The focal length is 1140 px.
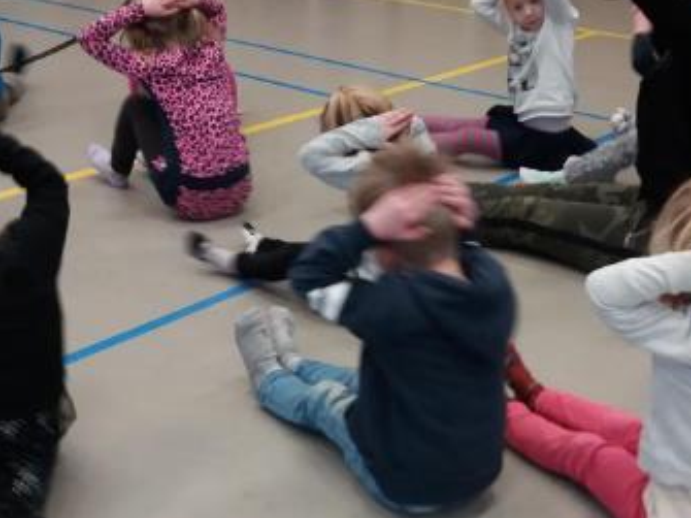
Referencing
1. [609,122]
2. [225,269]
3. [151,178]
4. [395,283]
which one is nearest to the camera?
[395,283]

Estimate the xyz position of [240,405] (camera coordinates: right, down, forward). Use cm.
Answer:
(-24, 34, 262)

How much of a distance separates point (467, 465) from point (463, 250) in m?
0.40

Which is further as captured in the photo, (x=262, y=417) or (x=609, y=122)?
(x=609, y=122)

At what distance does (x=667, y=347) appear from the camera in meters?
1.91

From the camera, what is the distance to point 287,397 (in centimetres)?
252

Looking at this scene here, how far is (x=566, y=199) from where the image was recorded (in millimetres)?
3483

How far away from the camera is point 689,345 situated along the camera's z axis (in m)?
1.89

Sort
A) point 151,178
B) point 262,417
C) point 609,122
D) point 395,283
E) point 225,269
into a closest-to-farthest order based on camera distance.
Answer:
point 395,283, point 262,417, point 225,269, point 151,178, point 609,122

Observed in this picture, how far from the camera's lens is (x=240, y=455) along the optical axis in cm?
243

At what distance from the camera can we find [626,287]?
75.2 inches

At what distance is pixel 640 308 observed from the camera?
75.8 inches

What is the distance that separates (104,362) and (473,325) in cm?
119

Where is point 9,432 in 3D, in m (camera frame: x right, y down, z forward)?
(-0.63, 0.33, 2.16)

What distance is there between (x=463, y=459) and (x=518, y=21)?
7.47 feet

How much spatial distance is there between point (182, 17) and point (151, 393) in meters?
1.47

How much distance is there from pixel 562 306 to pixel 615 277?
1227 mm

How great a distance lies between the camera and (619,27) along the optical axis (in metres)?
6.62

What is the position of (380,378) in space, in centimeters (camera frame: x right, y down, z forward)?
(7, 22, 211)

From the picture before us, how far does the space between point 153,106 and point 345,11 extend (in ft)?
11.1

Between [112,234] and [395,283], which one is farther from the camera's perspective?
[112,234]

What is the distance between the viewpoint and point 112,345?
2.89 metres

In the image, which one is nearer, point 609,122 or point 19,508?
point 19,508
